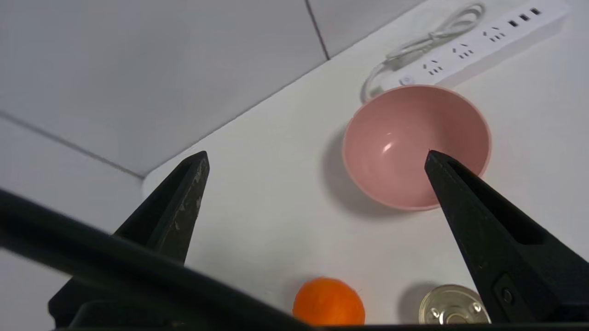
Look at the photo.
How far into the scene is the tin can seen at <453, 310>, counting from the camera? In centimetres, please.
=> 27.7 centimetres
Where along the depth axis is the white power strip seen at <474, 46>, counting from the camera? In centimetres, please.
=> 38.3 centimetres
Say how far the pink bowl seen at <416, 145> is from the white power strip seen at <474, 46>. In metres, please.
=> 0.149 metres
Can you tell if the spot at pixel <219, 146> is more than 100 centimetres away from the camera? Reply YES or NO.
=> NO
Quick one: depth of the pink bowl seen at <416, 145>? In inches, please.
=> 15.2 inches
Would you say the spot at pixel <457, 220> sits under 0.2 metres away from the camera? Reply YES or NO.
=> YES
